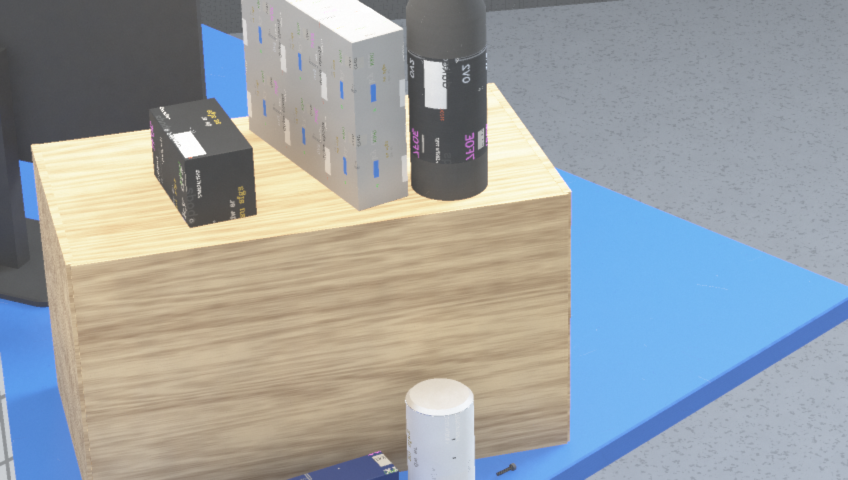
Which object lies further away from the lens, the point at (351, 381) or the point at (686, 64)? Reply in plain English. Answer: The point at (686, 64), I'd say.
From where this photo was taken, how far away is the box at (203, 162)? No need to be exact. Reply in plain English. Answer: Its depth is about 2.3 metres.
The point at (60, 259) is how far from the camera? No need to be exact. Reply in plain English. Answer: It's about 2.3 metres away.
Could you estimate how far the point at (100, 123) is from the camera? No need to be exact. Reply in plain English. Answer: 2.7 metres or so.
Length of the straight line joining the point at (686, 64) and the box at (203, 162)? No need to be exact. Reply in plain English. Answer: The distance is about 3.1 metres.
What distance is there between the point at (754, 406) and the point at (564, 311)? No need to be exact. Reply in plain English. Answer: Estimated: 1.7 metres.
